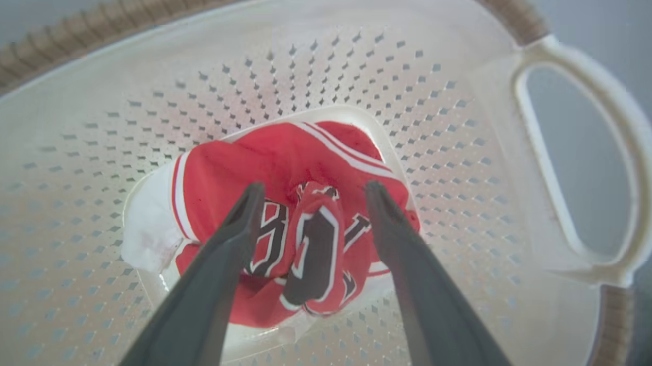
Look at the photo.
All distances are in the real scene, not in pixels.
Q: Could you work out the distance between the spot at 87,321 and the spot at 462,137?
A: 27.5 centimeters.
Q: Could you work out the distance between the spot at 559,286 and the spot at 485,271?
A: 5.2 centimeters.
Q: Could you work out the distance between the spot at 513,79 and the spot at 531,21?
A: 2.9 centimeters.
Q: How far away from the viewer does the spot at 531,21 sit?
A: 11.6 centimeters.
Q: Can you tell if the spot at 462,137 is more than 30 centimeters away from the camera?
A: No.
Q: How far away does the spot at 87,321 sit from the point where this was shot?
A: 15.3 centimeters.
